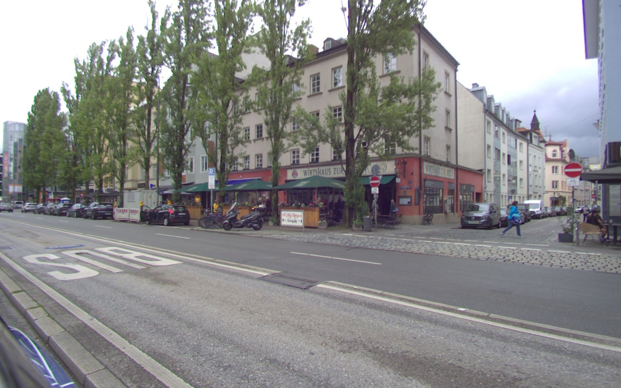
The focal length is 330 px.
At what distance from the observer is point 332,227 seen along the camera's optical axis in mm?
20209

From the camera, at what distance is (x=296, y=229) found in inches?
760

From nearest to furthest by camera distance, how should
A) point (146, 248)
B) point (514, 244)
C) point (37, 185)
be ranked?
point (146, 248) < point (514, 244) < point (37, 185)

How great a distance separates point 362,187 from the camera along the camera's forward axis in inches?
698

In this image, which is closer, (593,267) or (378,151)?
(593,267)

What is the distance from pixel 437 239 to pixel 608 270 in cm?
619

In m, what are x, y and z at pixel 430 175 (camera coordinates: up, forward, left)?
(1.35, 24.91, -8.93)

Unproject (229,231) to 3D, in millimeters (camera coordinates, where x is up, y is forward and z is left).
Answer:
(-1954, 17596, 4342)

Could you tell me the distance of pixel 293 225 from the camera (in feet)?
54.1

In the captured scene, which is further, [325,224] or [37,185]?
[37,185]

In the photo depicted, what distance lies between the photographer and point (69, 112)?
53740 mm

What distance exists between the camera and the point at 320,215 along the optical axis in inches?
759

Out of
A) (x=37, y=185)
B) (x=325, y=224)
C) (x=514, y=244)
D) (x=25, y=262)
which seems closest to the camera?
(x=25, y=262)

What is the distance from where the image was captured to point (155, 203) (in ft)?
86.0

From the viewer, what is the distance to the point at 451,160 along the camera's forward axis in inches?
1130

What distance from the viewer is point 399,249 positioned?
36.2 ft

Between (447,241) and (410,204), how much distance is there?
31.8 ft

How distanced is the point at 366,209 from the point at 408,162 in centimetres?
612

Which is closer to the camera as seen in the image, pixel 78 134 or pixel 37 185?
pixel 78 134

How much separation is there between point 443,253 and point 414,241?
2.46 m

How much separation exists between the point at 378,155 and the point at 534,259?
16080 mm

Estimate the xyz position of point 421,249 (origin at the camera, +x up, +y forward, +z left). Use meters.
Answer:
(-1.75, 10.84, -3.59)

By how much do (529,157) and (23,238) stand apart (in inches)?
2595
